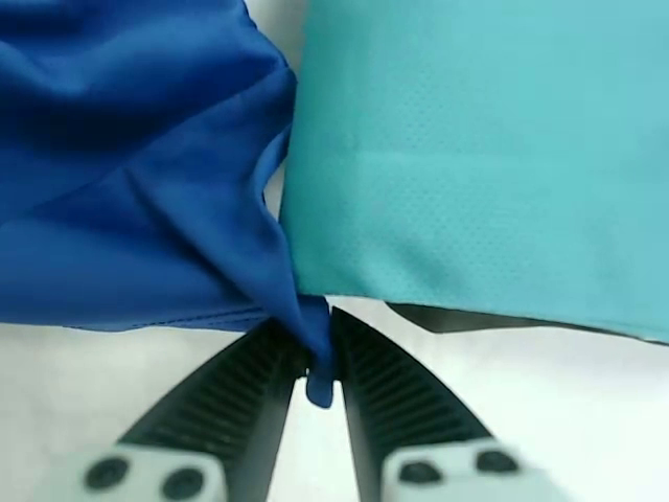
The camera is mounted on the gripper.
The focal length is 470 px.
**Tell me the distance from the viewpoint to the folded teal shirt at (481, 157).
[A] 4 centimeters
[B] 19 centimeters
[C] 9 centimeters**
[C] 9 centimeters

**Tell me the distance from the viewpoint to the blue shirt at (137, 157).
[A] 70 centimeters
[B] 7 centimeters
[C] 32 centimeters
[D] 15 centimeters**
[D] 15 centimeters

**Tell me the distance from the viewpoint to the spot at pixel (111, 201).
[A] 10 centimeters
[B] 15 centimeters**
[B] 15 centimeters

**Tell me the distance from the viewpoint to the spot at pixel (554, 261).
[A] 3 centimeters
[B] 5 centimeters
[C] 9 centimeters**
[C] 9 centimeters

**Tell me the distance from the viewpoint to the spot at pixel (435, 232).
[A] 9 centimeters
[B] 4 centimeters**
[A] 9 centimeters

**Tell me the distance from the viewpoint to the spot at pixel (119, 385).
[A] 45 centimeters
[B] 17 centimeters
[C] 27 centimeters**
[B] 17 centimeters

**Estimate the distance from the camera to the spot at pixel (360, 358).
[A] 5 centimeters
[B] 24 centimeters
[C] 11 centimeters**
[C] 11 centimeters

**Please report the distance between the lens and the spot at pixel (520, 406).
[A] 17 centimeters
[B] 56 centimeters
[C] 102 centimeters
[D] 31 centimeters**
[A] 17 centimeters

